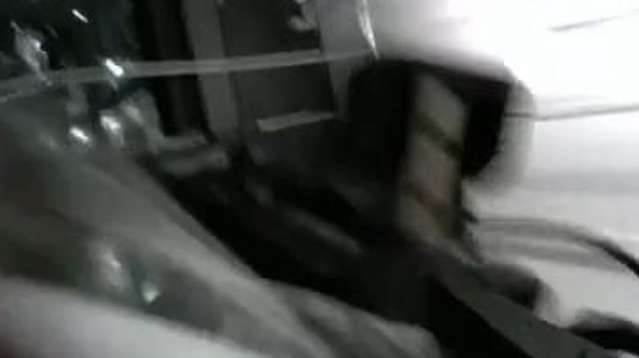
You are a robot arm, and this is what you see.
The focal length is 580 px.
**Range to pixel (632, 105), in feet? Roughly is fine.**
Depth: 7 feet.

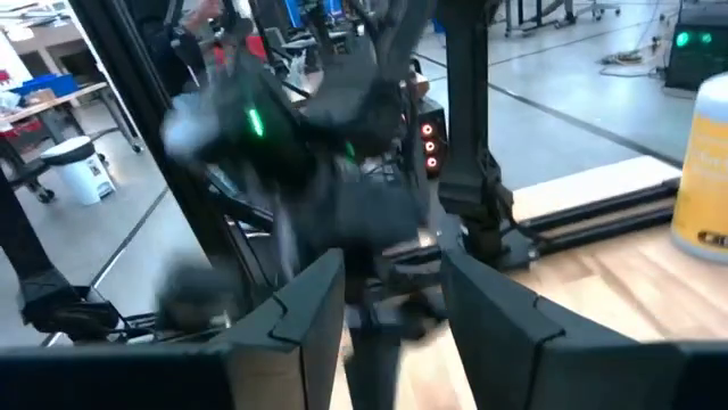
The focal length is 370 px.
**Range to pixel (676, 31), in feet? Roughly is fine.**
Depth: 9 feet.

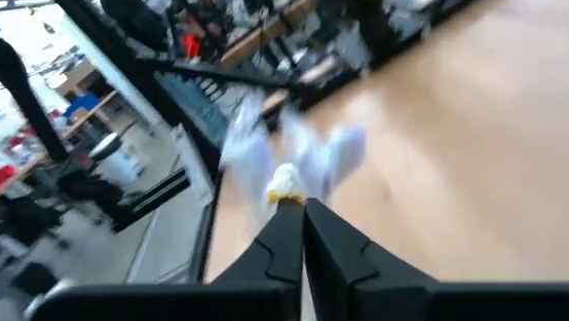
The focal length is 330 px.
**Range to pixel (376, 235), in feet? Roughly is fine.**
Depth: 1 foot.

